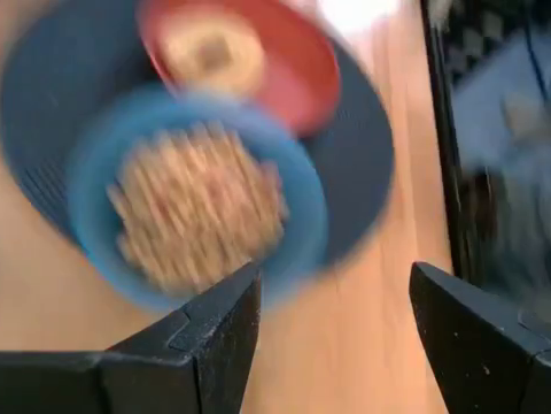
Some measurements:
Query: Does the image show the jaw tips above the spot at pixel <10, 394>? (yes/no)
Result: yes
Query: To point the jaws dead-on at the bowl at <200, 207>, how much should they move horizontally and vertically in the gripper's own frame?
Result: left by 8.6 cm, then down by 3.8 cm
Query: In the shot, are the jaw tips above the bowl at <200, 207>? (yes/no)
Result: no
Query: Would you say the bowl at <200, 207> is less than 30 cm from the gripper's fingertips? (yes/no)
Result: yes
